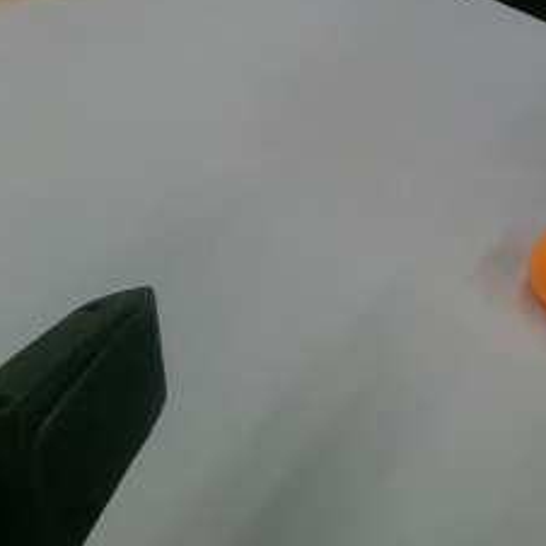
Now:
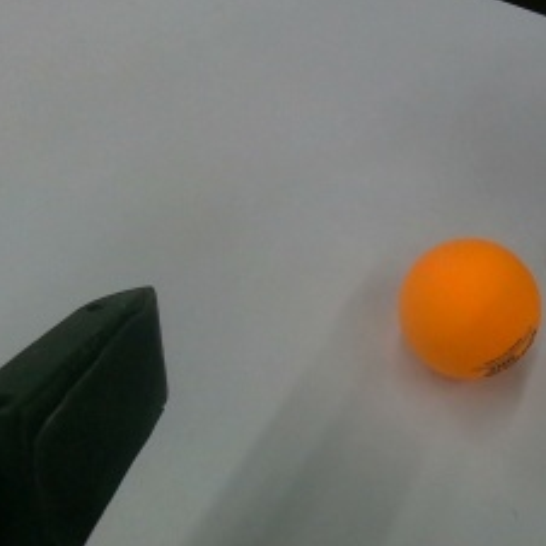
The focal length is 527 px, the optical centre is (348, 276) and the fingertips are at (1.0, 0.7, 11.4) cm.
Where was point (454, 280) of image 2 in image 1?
out of view
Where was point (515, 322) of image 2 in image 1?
out of view
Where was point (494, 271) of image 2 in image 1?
out of view
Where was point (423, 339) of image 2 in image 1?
[545, 283]
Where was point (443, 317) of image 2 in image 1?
out of view
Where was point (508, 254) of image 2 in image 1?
out of view
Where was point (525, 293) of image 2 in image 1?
out of view
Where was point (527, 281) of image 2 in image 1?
out of view
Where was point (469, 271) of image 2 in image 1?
out of view
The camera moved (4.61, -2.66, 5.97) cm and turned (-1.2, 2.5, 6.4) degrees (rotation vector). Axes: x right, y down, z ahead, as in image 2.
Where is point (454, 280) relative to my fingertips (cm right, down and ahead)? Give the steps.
In image 1: out of view, so can't triangulate
Estimated depth ≈ 13.9 cm
Right of the camera = (x - centre x) * depth / focal length = (454 - 348) * 13.9 / 527 = 2.8 cm
Down from the camera = (y - centre y) * depth / focal length = (280 - 276) * 13.9 / 527 = 0.1 cm
From the fingertips = (right, down, depth) - fingertips = (2.8, 0.1, 13.9) - (1.0, 0.7, 11.4) = (1.8, -0.6, 2.5) cm
Is that point where the fingertips would close? no
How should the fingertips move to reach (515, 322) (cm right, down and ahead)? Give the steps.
In image 1: out of view, so can't triangulate
Estimated depth ≈ 13.6 cm
Right of the camera = (x - centre x) * depth / focal length = (515 - 348) * 13.6 / 527 = 4.3 cm
Down from the camera = (y - centre y) * depth / focal length = (322 - 276) * 13.6 / 527 = 1.2 cm
From the fingertips = (right, down, depth) - fingertips = (4.3, 1.2, 13.6) - (1.0, 0.7, 11.4) = (3.3, 0.5, 2.2) cm
Is that point where the fingertips would close? no
